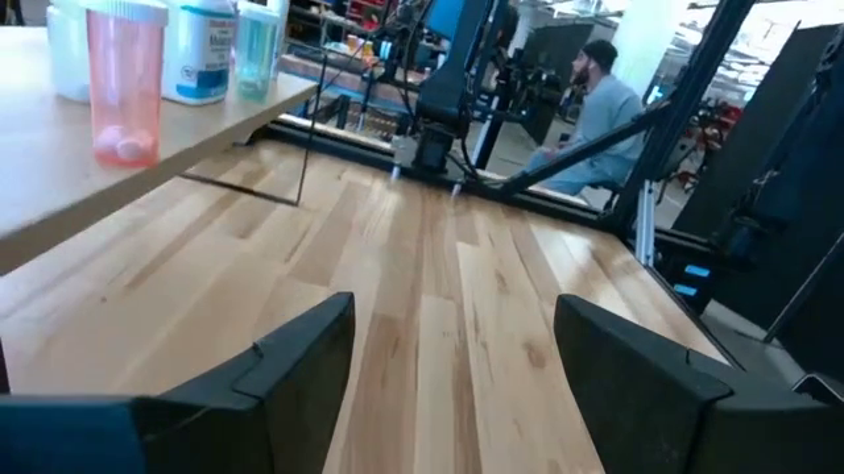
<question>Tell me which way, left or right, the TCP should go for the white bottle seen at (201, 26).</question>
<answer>The answer is left.</answer>
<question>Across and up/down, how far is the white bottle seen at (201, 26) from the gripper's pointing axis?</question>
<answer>Move 140 millimetres left and 88 millimetres up.</answer>
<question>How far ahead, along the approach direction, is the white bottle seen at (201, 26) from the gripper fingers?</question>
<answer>Around 175 millimetres forward.</answer>
